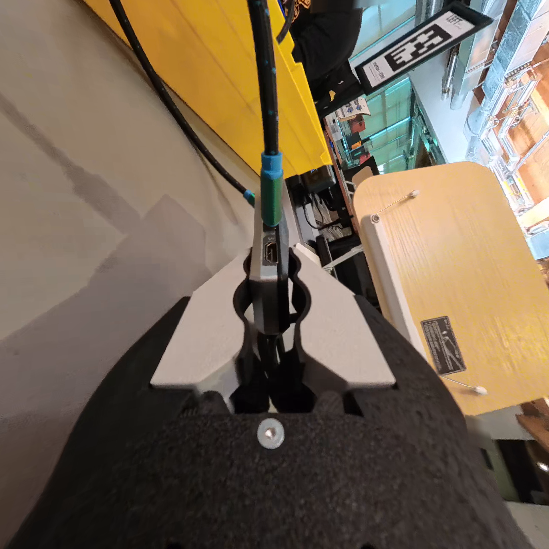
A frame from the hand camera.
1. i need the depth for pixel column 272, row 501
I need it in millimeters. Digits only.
41
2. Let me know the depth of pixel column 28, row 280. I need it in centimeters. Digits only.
9.3
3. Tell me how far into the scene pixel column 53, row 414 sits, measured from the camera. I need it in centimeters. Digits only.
8.9
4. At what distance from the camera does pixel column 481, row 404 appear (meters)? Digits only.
0.286
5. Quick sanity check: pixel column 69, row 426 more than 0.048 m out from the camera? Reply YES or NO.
YES.
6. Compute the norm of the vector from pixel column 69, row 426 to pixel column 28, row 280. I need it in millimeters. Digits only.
61
